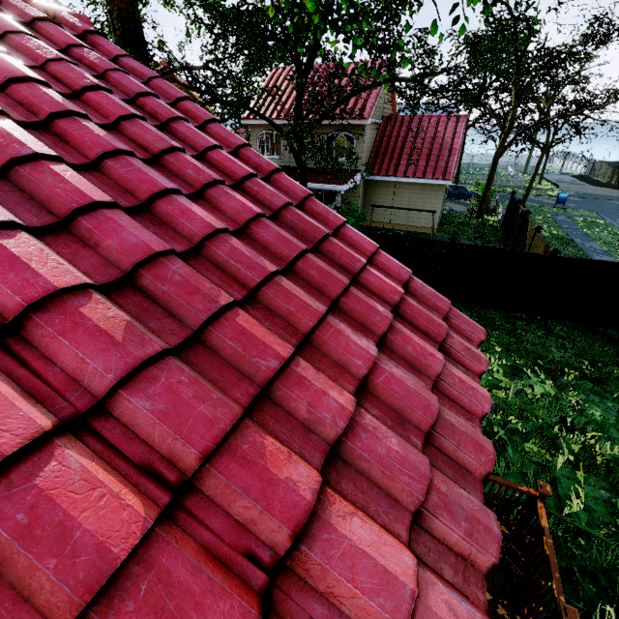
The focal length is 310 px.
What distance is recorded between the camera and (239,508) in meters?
1.26

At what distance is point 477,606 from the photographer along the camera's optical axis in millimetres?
1482

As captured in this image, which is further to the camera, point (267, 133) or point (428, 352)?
point (267, 133)

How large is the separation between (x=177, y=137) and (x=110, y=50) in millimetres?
1765

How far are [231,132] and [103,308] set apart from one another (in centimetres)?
298

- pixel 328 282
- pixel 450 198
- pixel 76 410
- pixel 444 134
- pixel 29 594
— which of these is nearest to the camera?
pixel 29 594

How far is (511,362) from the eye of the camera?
8695 millimetres

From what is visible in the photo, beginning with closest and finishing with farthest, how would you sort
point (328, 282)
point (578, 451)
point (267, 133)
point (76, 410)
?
point (76, 410) → point (328, 282) → point (578, 451) → point (267, 133)

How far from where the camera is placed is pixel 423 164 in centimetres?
1872

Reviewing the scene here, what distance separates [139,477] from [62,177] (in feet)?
5.92

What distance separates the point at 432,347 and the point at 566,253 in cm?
1973

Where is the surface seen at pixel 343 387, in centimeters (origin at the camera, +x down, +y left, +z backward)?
(50, -22, -200)

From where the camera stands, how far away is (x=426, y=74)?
37.5 feet

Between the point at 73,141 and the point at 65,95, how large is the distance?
0.82 meters

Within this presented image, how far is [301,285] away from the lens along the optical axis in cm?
254

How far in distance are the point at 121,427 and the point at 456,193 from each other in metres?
35.0

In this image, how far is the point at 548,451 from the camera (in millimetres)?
6348

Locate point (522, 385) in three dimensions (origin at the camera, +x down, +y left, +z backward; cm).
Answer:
(198, -556, -807)

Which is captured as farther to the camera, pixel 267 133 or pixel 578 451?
pixel 267 133

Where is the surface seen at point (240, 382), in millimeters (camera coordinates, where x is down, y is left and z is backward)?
(393, 372, -1665)

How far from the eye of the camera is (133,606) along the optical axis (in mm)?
920

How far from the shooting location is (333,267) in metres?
2.97

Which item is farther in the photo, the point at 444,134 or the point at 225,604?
the point at 444,134
